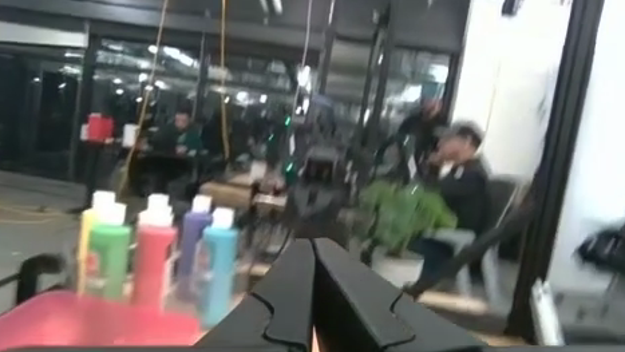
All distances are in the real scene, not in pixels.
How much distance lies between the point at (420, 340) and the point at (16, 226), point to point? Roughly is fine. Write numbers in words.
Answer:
four hundred seventy centimetres
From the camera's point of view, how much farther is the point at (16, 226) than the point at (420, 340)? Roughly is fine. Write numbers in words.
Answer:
three hundred seventy-five centimetres
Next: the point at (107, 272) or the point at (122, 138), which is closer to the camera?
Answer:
the point at (107, 272)
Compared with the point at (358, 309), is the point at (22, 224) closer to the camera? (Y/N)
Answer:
N
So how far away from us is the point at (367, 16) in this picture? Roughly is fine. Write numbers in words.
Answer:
four hundred forty centimetres
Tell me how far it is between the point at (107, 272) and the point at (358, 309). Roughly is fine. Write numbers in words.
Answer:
fifty-three centimetres
